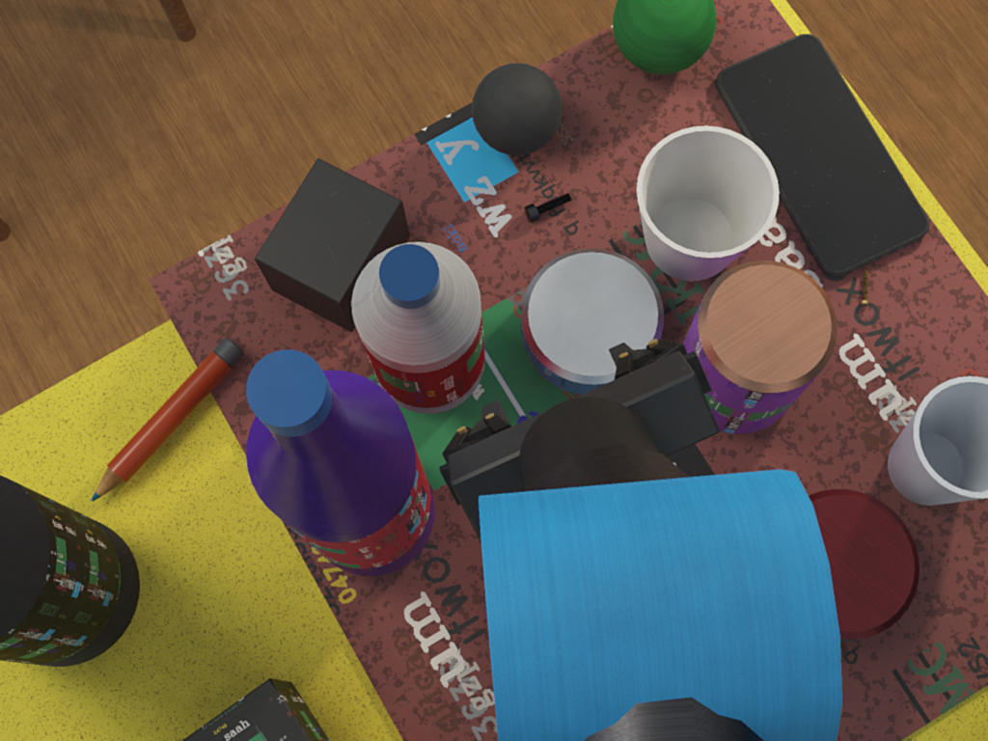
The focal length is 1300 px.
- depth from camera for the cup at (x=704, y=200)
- 823mm.
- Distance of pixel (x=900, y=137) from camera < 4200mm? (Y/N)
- Y.
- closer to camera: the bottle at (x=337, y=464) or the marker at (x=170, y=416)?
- The bottle.
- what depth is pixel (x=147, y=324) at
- 1729mm.
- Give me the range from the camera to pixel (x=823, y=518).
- 739mm.
